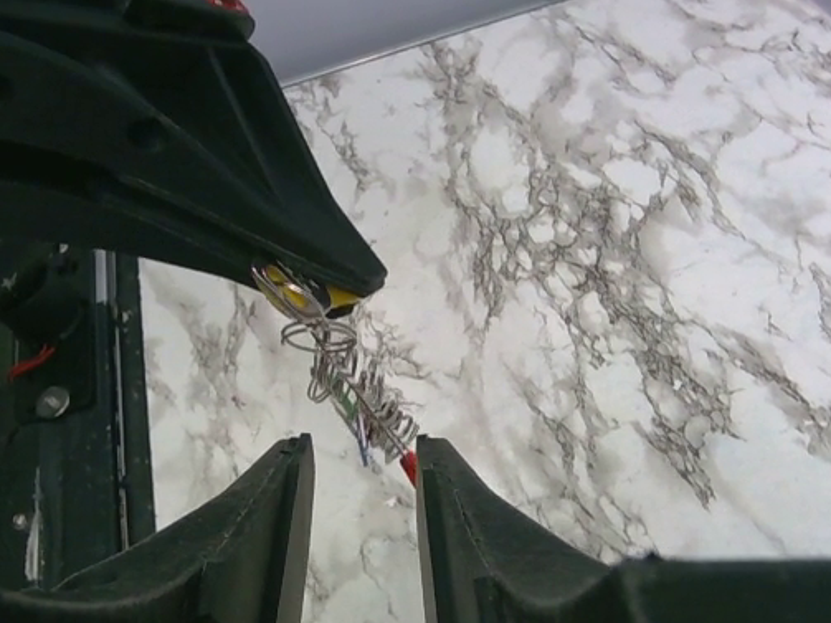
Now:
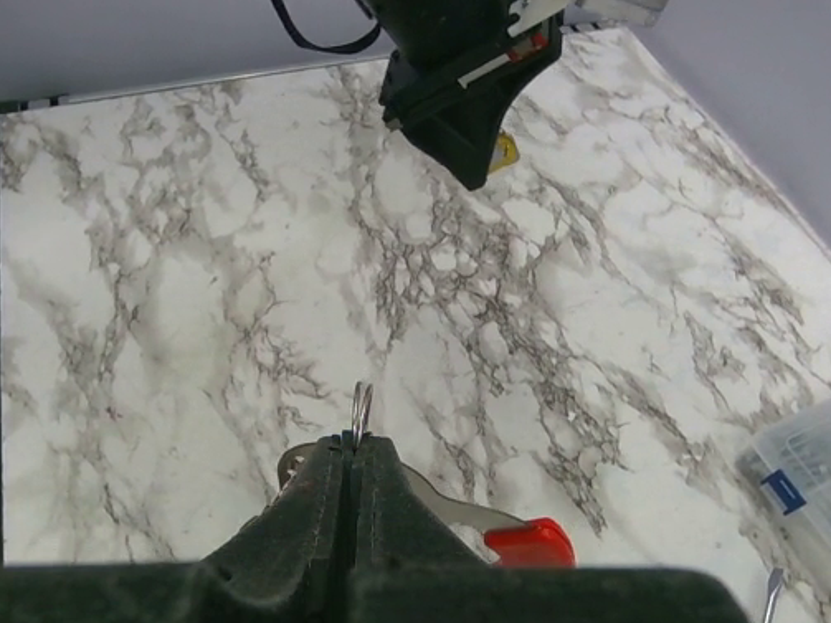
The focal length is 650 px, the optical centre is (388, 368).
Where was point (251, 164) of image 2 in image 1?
[351, 155]
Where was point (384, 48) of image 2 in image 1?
[477, 16]
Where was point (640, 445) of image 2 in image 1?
[754, 412]
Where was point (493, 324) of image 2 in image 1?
[593, 294]
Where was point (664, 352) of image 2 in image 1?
[785, 311]
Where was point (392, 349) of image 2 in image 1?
[490, 326]
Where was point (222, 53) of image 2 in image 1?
[320, 48]
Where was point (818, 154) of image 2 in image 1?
out of view
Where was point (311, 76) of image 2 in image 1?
[405, 58]
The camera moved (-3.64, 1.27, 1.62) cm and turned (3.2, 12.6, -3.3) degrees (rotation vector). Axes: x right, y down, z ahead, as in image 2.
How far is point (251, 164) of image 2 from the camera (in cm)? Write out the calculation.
Match in image 1: (351, 155)
Lens distortion: small
Corrected for the turn = (351, 155) rotated by (-3.2, -12.6, 3.3) degrees = (217, 182)
Disparity in x = 217 - 251 = -34 px
Pixels from centre = 217 - 388 = -171 px
Depth = (focal length * move right - pixels from centre * move ahead) / disparity = (650 * (-3.64) - (-171) * 1.62) / (-34) = (-2366 - (-277.02)) / (-34) = -2088.98 / (-34) = 61.4 cm
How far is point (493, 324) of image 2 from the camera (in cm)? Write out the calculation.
Match in image 1: (593, 294)
Lens distortion: small
Corrected for the turn = (593, 294) rotated by (-3.2, -12.6, 3.3) degrees = (446, 340)
Disparity in x = 446 - 493 = -47 px
Pixels from centre = 446 - 388 = 58 px
Depth = (focal length * move right - pixels from centre * move ahead) / disparity = (650 * (-3.64) - 58 * 1.62) / (-47) = (-2366 - 93.96) / (-47) = -2459.96 / (-47) = 52.3 cm
